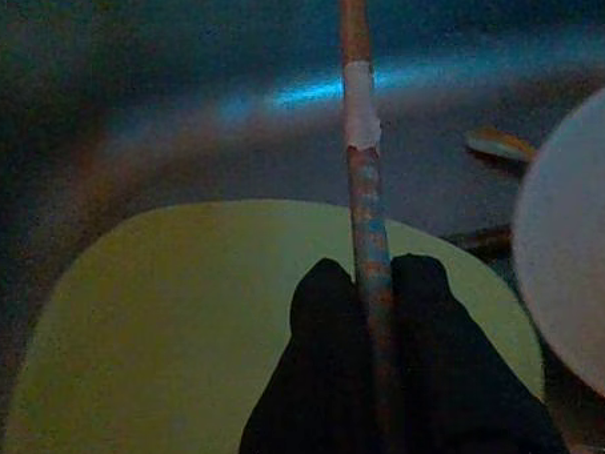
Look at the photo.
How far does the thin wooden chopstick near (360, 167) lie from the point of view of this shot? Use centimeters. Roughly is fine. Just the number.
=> 11
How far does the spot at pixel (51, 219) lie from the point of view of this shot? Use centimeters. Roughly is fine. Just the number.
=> 28
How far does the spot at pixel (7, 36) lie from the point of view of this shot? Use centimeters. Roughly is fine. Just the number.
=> 25
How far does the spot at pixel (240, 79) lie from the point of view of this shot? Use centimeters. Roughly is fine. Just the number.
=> 31
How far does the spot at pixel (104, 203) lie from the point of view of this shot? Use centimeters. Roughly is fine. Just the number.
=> 30
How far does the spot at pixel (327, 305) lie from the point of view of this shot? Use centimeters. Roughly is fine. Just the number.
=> 8
